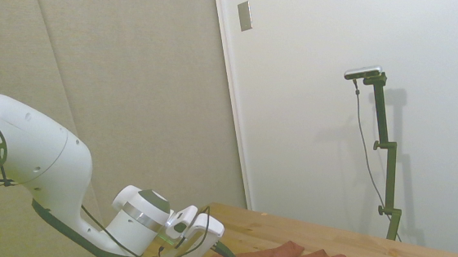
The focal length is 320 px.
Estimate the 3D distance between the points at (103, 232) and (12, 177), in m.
0.230
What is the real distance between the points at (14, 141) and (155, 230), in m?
0.330
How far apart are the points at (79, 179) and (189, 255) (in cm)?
37.9
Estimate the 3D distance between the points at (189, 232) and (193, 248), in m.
0.059
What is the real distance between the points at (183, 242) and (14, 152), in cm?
44.6
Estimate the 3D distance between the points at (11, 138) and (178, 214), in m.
0.422
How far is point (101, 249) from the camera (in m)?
0.632
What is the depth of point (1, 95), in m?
0.451
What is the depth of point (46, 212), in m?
0.535
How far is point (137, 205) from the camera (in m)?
0.681
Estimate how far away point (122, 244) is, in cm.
65.9
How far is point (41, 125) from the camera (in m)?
0.473
